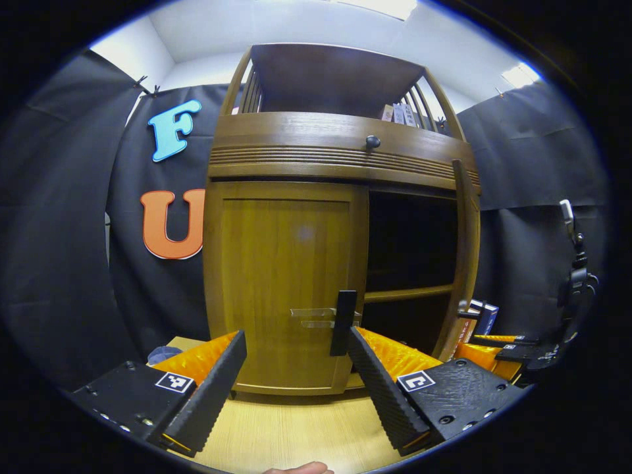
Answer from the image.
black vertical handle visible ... True
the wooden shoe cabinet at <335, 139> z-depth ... 312 mm
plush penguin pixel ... Not found
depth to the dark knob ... 299 mm
